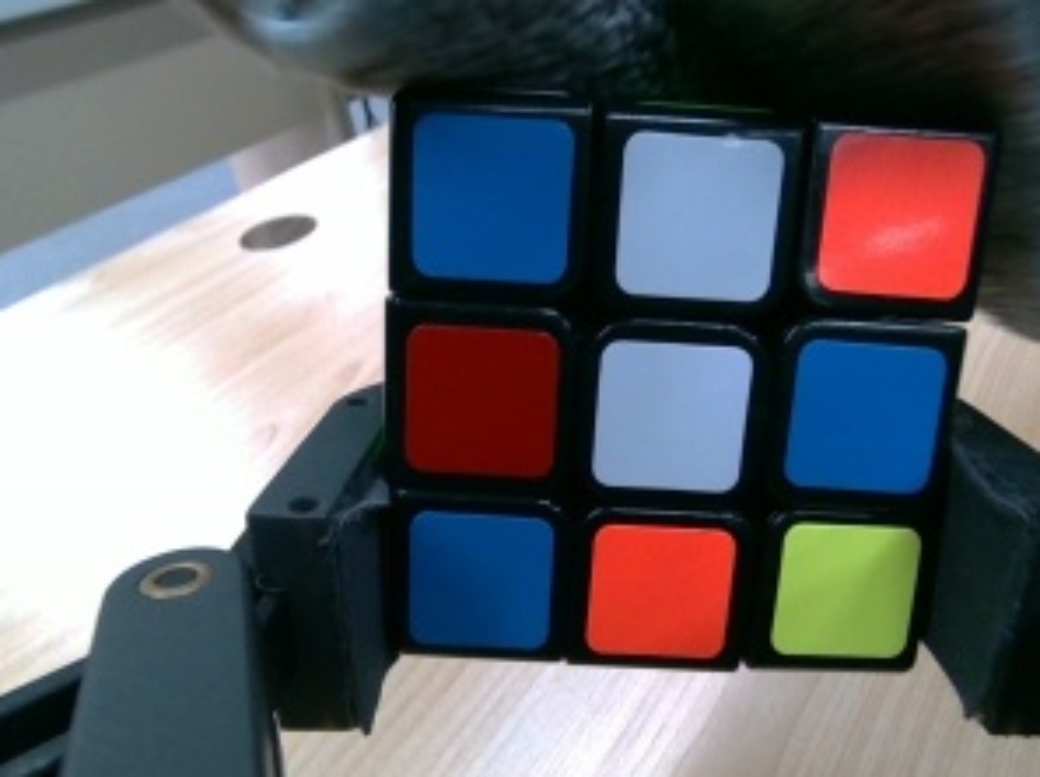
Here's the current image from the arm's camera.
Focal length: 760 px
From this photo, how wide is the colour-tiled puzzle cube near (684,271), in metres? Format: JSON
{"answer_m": 0.059}
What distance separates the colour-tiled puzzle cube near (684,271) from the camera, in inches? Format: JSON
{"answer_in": 3.1}
